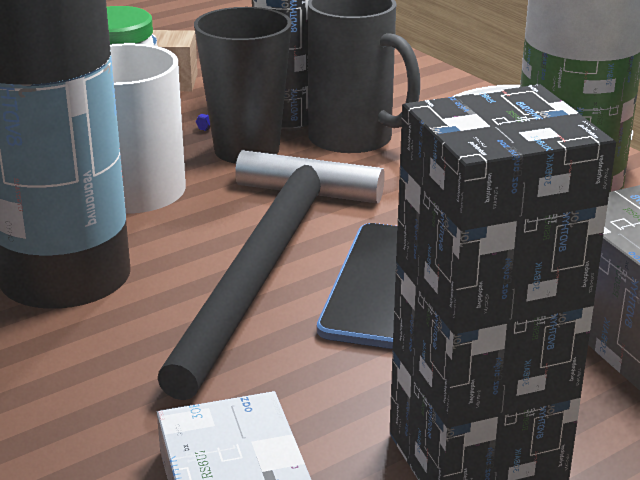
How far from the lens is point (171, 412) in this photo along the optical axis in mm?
626

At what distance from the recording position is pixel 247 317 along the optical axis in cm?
75.5

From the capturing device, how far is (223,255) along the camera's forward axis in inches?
32.35

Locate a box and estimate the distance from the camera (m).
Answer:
(495, 282), 0.535 m

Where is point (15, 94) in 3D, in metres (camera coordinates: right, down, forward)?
(-0.177, -0.085, 0.689)

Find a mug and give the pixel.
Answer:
(355,74)

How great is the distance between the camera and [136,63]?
89.6 centimetres

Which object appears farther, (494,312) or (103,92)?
(103,92)

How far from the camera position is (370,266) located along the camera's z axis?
793mm

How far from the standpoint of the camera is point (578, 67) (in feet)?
2.415

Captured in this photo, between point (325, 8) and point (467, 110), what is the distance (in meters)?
0.440

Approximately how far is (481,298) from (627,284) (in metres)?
0.174

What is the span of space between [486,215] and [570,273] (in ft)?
0.198

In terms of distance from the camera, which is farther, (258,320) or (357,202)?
(357,202)

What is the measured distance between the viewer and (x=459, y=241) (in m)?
0.518

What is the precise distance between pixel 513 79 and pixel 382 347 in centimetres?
274.9

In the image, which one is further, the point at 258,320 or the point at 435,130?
the point at 258,320

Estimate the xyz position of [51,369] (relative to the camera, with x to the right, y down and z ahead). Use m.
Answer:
(-0.160, 0.077, 0.706)

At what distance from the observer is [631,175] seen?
0.929 m
